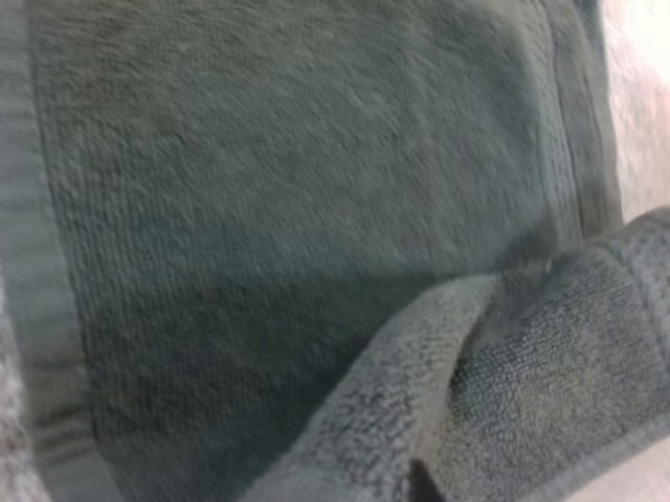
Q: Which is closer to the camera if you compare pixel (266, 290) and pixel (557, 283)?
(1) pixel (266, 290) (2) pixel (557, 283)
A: 1
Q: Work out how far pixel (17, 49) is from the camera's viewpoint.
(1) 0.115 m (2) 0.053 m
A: 1
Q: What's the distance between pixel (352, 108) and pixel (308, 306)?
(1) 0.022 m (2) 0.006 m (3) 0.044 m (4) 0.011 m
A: 3
